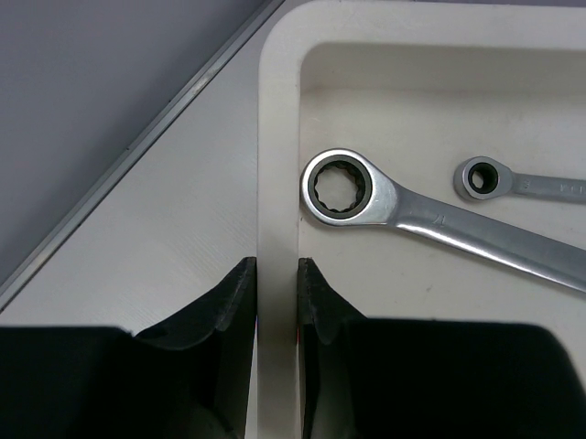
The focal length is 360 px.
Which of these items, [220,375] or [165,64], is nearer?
[220,375]

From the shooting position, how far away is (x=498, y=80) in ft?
0.463

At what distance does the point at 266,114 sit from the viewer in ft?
0.405

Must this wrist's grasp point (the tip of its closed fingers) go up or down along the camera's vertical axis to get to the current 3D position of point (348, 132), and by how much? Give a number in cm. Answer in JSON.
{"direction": "up", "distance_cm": 5.6}

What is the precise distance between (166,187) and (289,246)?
0.987 ft

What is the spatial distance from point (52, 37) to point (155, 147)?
0.154m

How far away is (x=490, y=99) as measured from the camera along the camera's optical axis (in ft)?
0.500

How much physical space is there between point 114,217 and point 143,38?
0.182m

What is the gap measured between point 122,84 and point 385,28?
30.3cm

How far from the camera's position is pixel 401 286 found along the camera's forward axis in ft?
0.500

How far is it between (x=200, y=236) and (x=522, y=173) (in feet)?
1.016

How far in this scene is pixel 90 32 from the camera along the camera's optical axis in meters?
0.268

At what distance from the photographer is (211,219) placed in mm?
391

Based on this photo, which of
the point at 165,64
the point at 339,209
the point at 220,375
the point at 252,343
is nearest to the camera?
the point at 220,375

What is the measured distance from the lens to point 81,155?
0.369 m

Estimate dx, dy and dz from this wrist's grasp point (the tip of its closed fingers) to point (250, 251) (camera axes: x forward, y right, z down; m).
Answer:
(0.241, -0.037, 0.011)

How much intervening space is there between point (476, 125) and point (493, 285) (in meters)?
0.069

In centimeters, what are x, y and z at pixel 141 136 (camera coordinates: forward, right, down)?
(40.2, -16.7, -10.0)

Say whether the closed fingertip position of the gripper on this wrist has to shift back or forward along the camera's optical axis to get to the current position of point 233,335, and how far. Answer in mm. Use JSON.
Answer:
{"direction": "back", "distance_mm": 66}

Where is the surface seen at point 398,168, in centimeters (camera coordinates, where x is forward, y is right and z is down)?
(15.1, 4.6, -2.4)

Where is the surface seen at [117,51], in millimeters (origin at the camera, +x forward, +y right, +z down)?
(307, -149, -151)

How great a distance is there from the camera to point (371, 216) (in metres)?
0.143

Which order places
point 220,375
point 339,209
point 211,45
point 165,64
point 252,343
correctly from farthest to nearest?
point 211,45
point 165,64
point 339,209
point 252,343
point 220,375

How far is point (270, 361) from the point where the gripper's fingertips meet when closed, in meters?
0.038

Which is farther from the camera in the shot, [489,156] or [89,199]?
[89,199]

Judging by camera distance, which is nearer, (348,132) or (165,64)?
(348,132)

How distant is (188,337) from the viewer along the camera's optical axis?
0.068 metres
